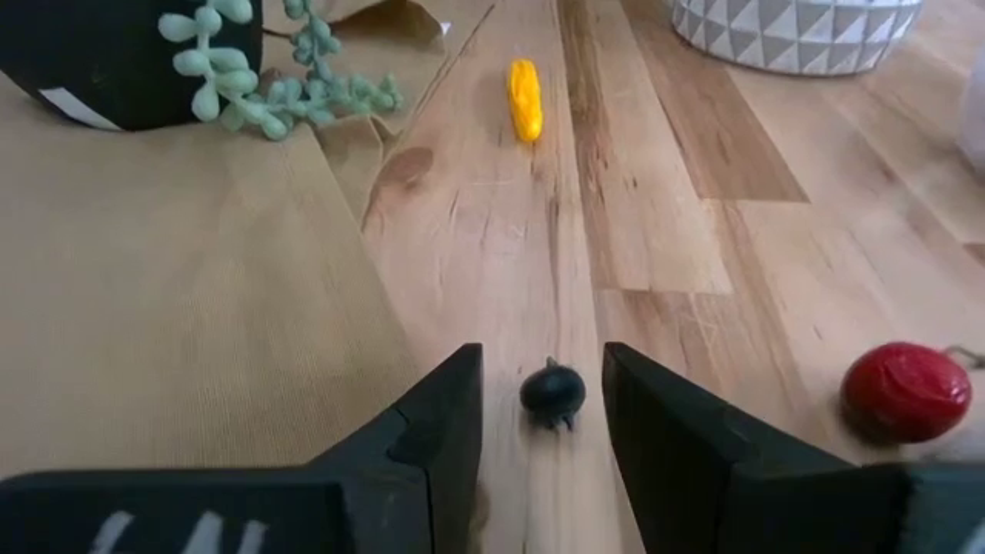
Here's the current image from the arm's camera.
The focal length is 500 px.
Query: At what distance from the camera does the red berry near (x=907, y=391) appear?
[A] 2 inches
[B] 4 inches
[C] 1 inch
Result: [B] 4 inches
Query: Where along the depth axis is the tiny dark berry near (x=553, y=391), counting from the camera?
[A] 3 inches
[B] 4 inches
Result: [B] 4 inches
Query: In three-dimensional space, how far apart are the tiny dark berry near (x=553, y=391) and the red berry near (x=907, y=391)?
[A] 6 inches
[B] 3 inches
Result: [B] 3 inches
